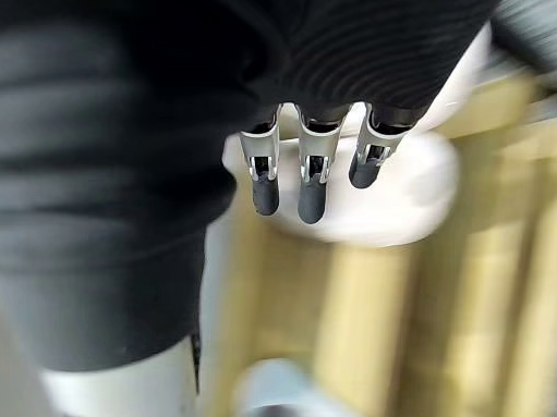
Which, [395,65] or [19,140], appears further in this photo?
[395,65]

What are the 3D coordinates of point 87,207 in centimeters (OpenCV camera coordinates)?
(-2.7, 0.0, 4.7)

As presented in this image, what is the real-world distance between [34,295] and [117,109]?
0.098 ft

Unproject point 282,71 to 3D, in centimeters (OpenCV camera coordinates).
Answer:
(0.1, -2.6, 6.4)

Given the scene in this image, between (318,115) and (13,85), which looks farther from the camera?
(318,115)

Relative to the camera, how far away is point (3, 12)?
0.037 m

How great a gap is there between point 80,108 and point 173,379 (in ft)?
0.159

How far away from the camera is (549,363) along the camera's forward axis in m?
0.467

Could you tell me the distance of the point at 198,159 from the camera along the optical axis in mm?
56

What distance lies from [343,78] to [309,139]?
67 millimetres

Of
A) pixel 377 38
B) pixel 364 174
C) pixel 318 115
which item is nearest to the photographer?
pixel 377 38

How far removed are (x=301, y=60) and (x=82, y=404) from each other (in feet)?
0.238

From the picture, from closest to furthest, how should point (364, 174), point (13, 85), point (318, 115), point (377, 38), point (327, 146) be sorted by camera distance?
point (13, 85), point (377, 38), point (318, 115), point (327, 146), point (364, 174)

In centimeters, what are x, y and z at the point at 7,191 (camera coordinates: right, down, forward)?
(-3.6, -0.2, 4.5)

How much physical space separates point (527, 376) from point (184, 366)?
0.610 meters

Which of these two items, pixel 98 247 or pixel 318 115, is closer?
pixel 98 247

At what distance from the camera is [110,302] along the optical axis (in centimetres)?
5.1

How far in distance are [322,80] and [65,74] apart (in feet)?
0.155

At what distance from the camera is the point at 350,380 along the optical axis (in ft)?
0.981

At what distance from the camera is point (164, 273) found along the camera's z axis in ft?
0.183

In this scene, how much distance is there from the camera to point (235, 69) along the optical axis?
0.054 metres

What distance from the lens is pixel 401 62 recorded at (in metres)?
0.070

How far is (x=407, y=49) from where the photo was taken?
0.221 feet
